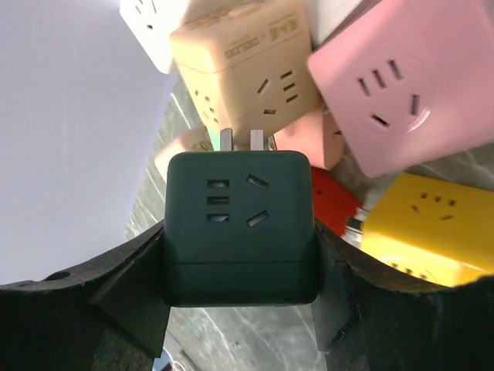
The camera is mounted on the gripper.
Tell me how much farther the gripper must advance to line up with the beige cube socket at (247, 69). Answer: 4.4 cm
How far do the fingertips need to slide left or right to match up with the pink cube at (394, 86)? Answer: 5.6 cm right
Say whether the red block at (332, 201) is left of the gripper. Reply YES or NO. Answer: NO
remaining end effector advance to the red block at (332, 201)? Answer: 3.8 cm
Should the jaws be shifted right to match up with the yellow cube at (424, 224)? Reply YES or NO. Answer: YES
Question for the scene: gripper goes 3 cm ahead in its facing direction — is the pink cube at (394, 86) still beyond it? Reply YES or NO. Answer: NO
Fingertips to the dark green cube plug at (238, 204): how far? Answer: 4.1 cm
